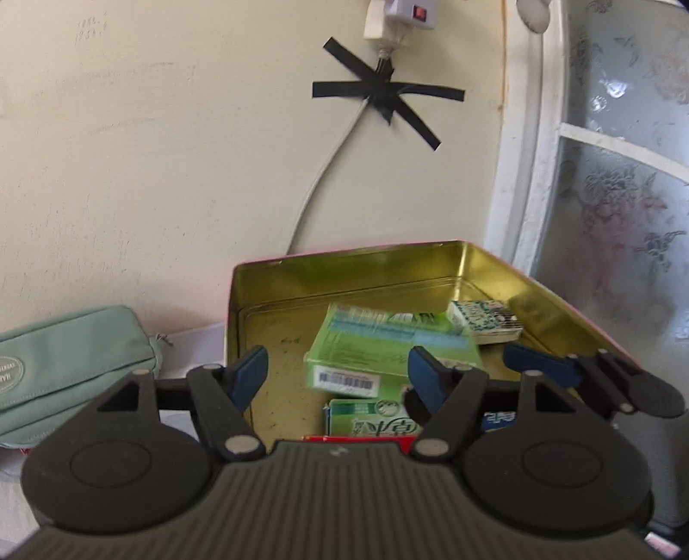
Question: Estimate depth: the green box located at 388,345.
Answer: 23.0 centimetres

Question: From where this photo was taken, how far away is the pouch located at 73,349?
Answer: 20.3 centimetres

Question: If I'm looking through this camera, how far away is point 191,187?
Answer: 28.5 centimetres

